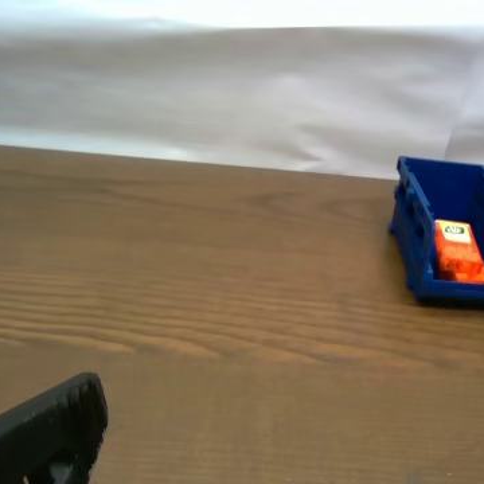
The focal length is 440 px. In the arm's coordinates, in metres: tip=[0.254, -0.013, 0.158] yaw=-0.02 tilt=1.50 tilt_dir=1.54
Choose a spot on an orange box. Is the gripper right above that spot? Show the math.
Orange box: pixel (464, 268)
Spot straight below the gripper: below the image
Gap right in the image ≈ 0.139 m
Gap up in the image ≈ 0.268 m
Image right, in the arm's axes = (cos(yaw), sin(yaw)) = (cos(-0.02), sin(-0.02)) = (1.000, -0.020)
Image up, in the arm's axes = (-sin(yaw), cos(yaw)) = (0.020, 1.000)
Move = gap right × image right + gap up × image up = 0.139 × (1.000, -0.020) + 0.268 × (0.020, 1.000) = (0.144, 0.265) m
Goal = tip + move = (0.254, -0.013) + (0.144, 0.265) = (0.398, 0.252) m
Length of the move = √(0.144² + 0.265²) = 0.302 m
Lined up (within 0.02 m)? 0.302 ≥ 0.02, so no
